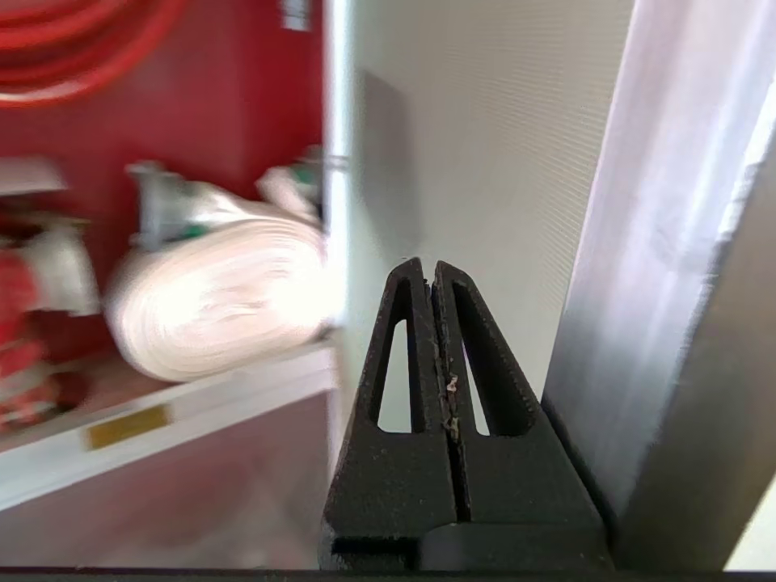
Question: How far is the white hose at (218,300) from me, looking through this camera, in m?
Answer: Close to 0.665 meters.

